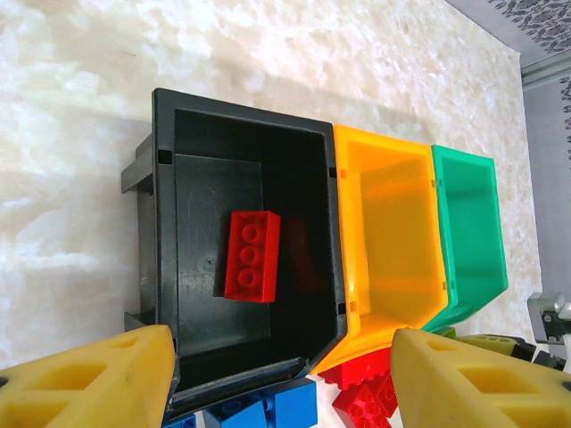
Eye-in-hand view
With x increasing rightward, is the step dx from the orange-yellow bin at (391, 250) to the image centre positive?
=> no
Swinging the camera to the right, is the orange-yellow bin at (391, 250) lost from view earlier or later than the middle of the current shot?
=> later
